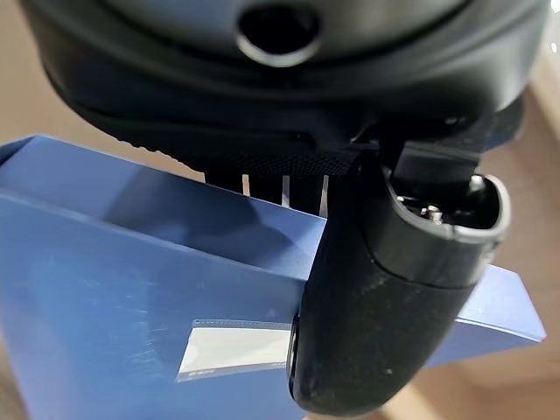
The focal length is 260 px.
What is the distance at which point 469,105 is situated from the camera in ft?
0.166

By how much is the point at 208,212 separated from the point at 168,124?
0.134ft

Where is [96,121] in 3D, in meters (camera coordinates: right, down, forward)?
(-0.043, -0.022, 0.059)

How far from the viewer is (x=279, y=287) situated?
9.7cm

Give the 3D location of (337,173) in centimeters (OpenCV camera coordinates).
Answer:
(1.4, -1.4, 8.1)

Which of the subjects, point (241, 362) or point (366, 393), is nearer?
point (366, 393)

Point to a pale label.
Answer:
(233, 347)

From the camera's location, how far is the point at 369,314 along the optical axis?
70 mm

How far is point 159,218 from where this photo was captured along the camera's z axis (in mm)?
90

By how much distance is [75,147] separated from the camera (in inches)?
3.75

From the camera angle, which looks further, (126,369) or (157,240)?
(126,369)

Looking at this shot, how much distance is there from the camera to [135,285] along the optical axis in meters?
0.095

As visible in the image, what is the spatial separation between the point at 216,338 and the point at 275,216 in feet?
0.187

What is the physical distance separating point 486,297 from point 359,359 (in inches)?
3.56

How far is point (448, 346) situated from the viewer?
12.7 cm

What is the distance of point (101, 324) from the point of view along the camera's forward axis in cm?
10.5

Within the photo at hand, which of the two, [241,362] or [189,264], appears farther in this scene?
[241,362]

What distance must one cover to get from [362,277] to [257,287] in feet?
0.143
